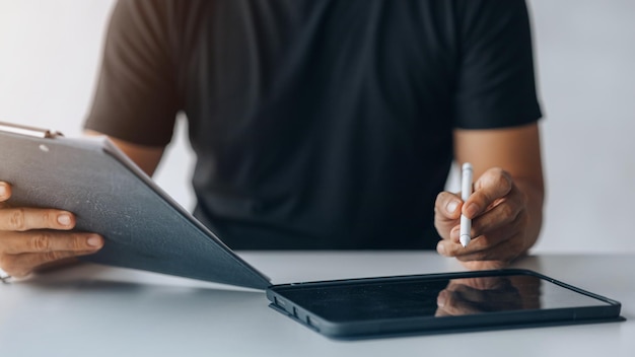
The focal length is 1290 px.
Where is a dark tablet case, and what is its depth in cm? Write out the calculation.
Position in the image: (425, 320)
Opposite edges: (270, 305), (620, 308)
Size in the image = √((620 − 270)² + (308 − 305)²) = 350 px
Real size ≈ 25.8 cm
Distance from the camera = focal length × real size / size in the image = 1290 × 25.8 / 350 = 95.1 cm
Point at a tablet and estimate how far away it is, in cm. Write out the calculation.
Position in the image: (437, 302)
Opposite edges: (270, 305), (617, 302)
Size in the image = √((617 − 270)² + (305 − 302)²) = 347 px
Real size ≈ 26.2 cm
Distance from the camera = focal length × real size / size in the image = 1290 × 26.2 / 347 = 97.4 cm
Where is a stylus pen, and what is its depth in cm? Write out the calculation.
Position in the image: (465, 198)
Opposite edges: (465, 246), (467, 162)
Size in the image = √((467 − 465)² + (246 − 162)²) = 84 px
Real size ≈ 7.1 cm
Distance from the camera = focal length × real size / size in the image = 1290 × 7.1 / 84 = 109.0 cm
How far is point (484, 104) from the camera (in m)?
1.395
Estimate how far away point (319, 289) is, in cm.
100.9
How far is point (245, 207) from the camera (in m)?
1.451
